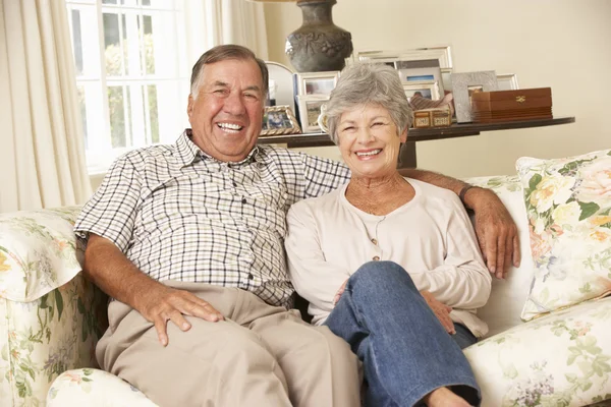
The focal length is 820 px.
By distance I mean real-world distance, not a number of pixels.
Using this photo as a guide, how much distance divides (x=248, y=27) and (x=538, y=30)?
5.36 feet

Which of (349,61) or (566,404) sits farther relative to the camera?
(349,61)

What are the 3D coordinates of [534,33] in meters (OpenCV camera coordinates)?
(1.24, -0.93, 4.43)

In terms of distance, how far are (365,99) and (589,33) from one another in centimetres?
274

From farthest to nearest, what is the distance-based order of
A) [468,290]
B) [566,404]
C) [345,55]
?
1. [345,55]
2. [468,290]
3. [566,404]

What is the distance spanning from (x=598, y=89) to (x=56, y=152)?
2.78m

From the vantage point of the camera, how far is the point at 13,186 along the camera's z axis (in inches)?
139

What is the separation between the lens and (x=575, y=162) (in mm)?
1921

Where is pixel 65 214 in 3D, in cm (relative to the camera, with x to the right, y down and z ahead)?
(-60, 3, 205)

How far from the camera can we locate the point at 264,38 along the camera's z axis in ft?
16.1

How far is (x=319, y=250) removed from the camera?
1.97 metres

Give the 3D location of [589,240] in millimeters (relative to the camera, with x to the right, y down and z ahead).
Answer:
(624, 82, 1794)

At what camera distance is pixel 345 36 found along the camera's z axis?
3256 mm

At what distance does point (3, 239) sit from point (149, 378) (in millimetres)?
410

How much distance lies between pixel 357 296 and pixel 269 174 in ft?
2.08

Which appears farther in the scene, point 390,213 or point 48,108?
point 48,108

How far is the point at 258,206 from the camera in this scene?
6.81 feet

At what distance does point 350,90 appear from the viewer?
2020 mm

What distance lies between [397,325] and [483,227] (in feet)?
1.71

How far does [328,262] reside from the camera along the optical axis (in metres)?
1.94

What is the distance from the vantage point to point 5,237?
1.67 meters

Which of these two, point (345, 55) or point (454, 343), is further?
point (345, 55)

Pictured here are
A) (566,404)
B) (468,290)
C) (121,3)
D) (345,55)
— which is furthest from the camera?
(121,3)
